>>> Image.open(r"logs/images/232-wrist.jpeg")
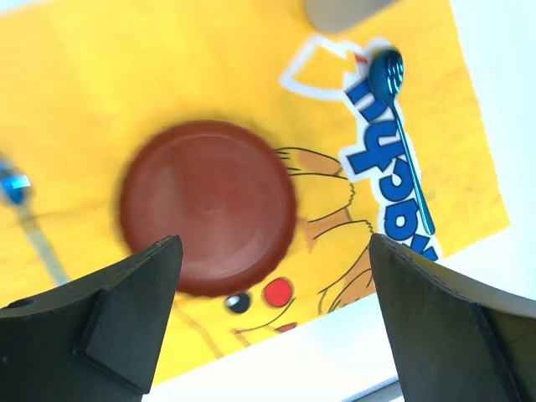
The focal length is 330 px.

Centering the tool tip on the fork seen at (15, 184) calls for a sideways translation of 242 mm to the left.
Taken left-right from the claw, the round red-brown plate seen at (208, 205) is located 67 mm to the left.
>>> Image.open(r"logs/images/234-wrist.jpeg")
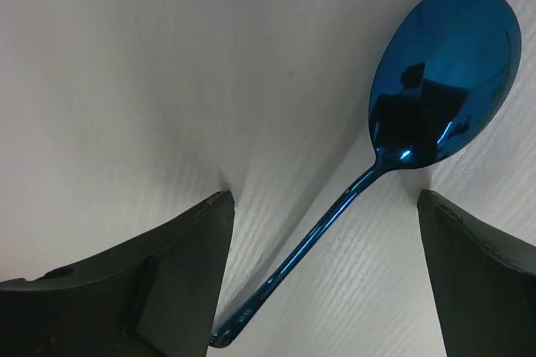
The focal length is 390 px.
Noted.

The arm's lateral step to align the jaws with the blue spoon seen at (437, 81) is 33 mm to the right.
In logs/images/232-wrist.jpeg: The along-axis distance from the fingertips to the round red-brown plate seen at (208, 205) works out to 127 mm.
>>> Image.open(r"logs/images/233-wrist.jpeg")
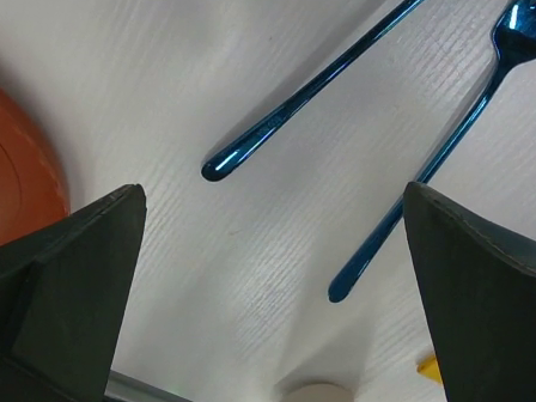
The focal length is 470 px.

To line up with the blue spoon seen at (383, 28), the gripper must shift right.
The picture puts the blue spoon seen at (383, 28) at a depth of 182 mm.
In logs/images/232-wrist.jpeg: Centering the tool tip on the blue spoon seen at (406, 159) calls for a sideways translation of 143 mm to the right.
